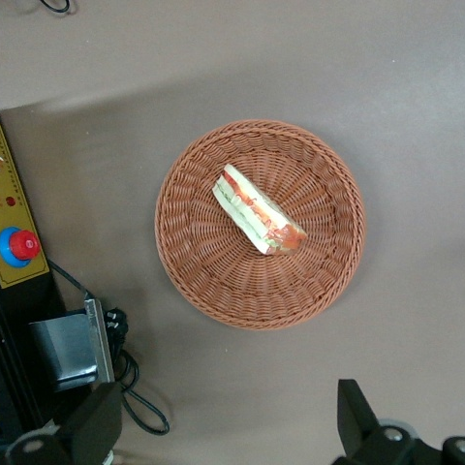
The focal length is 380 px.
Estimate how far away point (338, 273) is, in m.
0.537
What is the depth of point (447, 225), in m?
0.568
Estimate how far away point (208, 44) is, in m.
0.541
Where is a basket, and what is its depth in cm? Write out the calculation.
Pixel: (195, 262)
Edge pixels: (155, 225), (364, 225)
Size in the image = 364 - 155 = 209 px
Real size ≈ 29.4 cm
Distance = focal length * real size / size in the image = 380 * 29.4 / 209 = 53.5 cm
